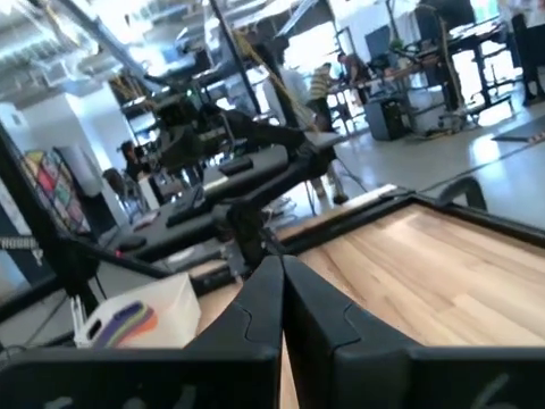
(1) Checking: how far is the spot at [454, 335] from my camera right now (inches)? Tell me briefly.
Solution: Roughly 17.3 inches from the viewpoint.
(2) So how far away from us is the spot at [199, 223] in this picture (inches)? Tell me briefly.
Solution: Somewhere near 42.9 inches.
(3) Can you tell me whether the spot at [404, 164] or the spot at [185, 289] is closer to the camera? Tell me briefly.
Solution: Pretty sure it's the spot at [185, 289].
(4) Determine whether the spot at [483, 150] is positioned farther from the camera than the spot at [147, 305]. (Y/N)
Solution: Y.
